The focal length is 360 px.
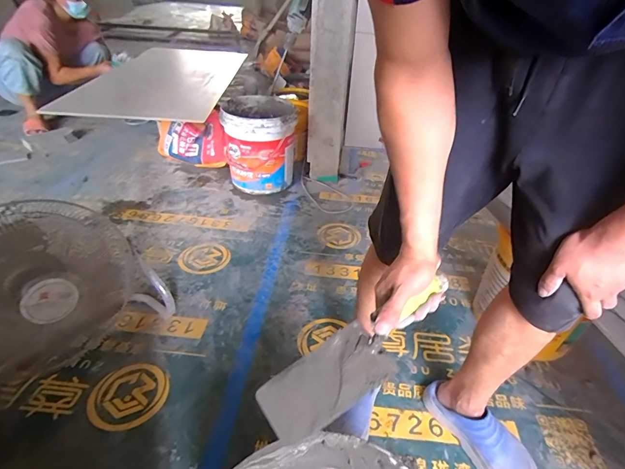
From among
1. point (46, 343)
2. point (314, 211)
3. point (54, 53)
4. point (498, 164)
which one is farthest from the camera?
point (54, 53)

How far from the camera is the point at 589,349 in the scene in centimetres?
97.1

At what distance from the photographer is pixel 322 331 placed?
100.5 cm

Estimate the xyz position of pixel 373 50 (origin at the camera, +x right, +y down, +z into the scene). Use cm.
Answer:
(31.7, -95.0, 182.6)

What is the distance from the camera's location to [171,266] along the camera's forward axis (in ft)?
3.952

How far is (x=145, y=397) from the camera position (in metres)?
0.847

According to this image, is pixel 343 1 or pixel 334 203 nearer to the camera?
pixel 343 1

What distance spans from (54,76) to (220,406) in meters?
2.029

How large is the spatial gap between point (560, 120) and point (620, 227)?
150mm

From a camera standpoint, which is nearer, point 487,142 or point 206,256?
point 487,142

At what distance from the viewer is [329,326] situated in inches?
40.06

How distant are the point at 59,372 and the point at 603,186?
1.118 meters

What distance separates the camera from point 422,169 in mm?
436

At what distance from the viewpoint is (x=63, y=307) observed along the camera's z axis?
0.767 m

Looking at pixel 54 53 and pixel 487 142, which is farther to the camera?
pixel 54 53

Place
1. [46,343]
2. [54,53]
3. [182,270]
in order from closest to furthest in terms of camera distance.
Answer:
[46,343], [182,270], [54,53]

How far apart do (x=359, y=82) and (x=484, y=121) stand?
59.47 inches

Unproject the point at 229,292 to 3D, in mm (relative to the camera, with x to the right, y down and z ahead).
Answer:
(-256, 181, 1127)

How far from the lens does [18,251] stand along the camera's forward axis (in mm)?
780

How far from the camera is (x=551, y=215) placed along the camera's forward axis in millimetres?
473

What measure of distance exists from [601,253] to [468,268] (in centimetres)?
88.7

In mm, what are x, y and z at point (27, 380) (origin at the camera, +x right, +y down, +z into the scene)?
(-649, 334, 850)

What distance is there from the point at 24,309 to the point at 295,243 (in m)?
0.793
